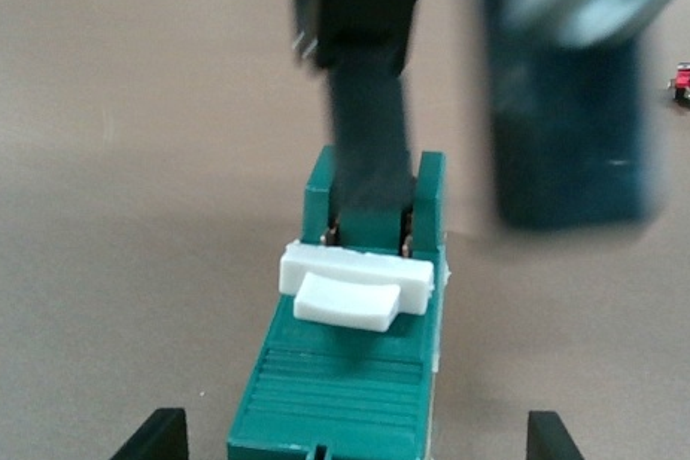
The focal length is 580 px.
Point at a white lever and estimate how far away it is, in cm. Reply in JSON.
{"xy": [352, 288], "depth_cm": 15.1}
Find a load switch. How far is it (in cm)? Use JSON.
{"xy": [343, 398], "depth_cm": 13.3}
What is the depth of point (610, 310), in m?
0.197
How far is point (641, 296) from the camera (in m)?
0.203
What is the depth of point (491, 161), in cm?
11.0
